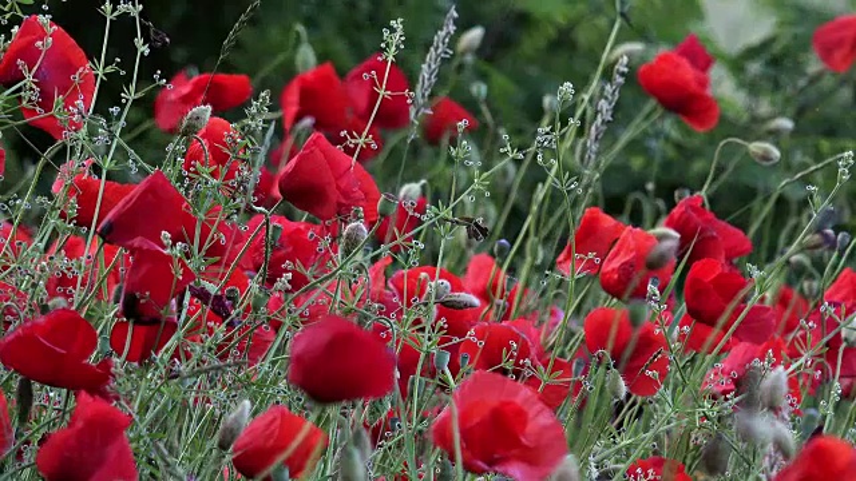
| measured depth of the bright red bloom at (x=340, y=362) | 103.3 centimeters |
| depth to the spot at pixel (x=331, y=353) | 103.1 centimeters |
| distance between the bright red bloom at (x=340, y=362) and the spot at pixel (x=331, y=353) | 0.6 centimeters |
| camera depth of the spot at pixel (x=153, y=274) | 119.0 centimeters |
| camera range to the poppy seed pod at (x=233, y=425) | 107.2 centimeters |
| the spot at pixel (x=336, y=207) distance from viewpoint | 127.2 centimeters |
| measured depth of the spot at pixel (x=701, y=295) | 137.7 centimeters |
